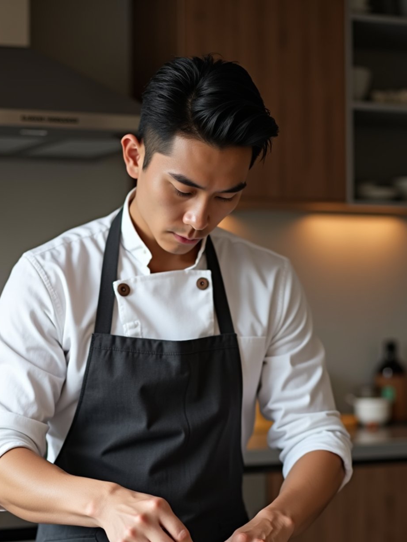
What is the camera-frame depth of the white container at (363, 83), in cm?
305.5
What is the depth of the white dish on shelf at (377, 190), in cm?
309.2
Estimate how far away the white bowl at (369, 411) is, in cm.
304.5
